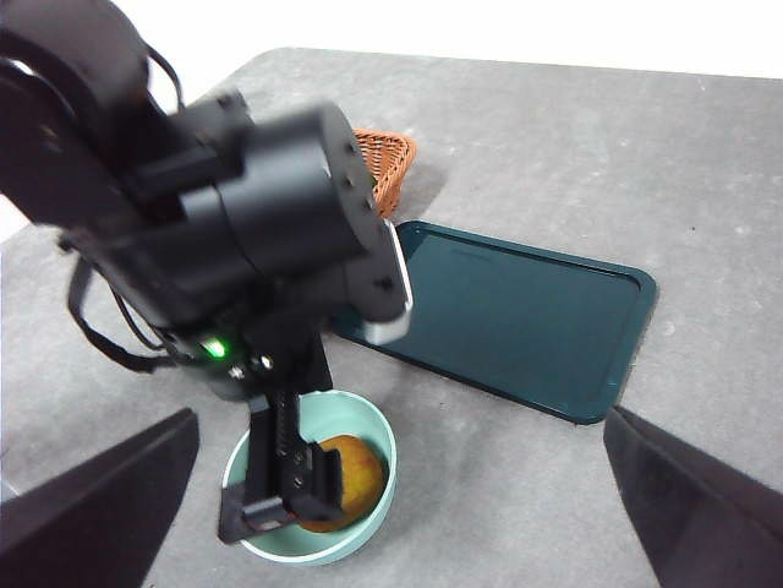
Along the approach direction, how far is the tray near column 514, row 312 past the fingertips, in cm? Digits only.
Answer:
34.3
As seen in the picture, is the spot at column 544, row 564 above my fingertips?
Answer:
no
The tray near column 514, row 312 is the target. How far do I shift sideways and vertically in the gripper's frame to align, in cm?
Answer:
10.0 right, 12.1 down
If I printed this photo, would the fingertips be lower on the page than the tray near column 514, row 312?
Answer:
yes
